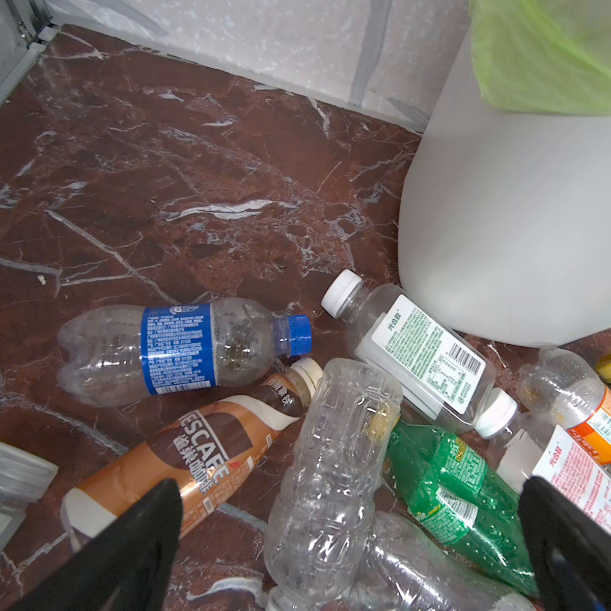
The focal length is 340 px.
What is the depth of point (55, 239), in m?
0.284
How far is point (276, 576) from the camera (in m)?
0.200
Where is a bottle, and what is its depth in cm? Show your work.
Position in the image: (140, 351)
Edges: (180, 306), (186, 389)
Size in the image = √((186 − 180)² + (389 − 306)²) = 83 px
Real size ≈ 5.3 cm
Distance = focal length × real size / size in the image = 340 × 5.3 / 83 = 21.7 cm
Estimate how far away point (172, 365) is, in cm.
22.2
